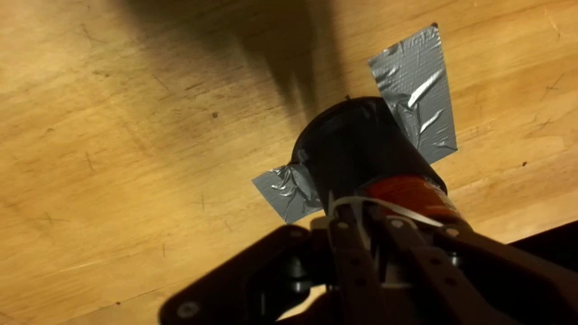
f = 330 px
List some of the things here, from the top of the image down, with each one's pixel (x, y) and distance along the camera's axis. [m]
- silver duct tape: [410, 75], 0.234 m
- silver duct tape: [290, 189], 0.281 m

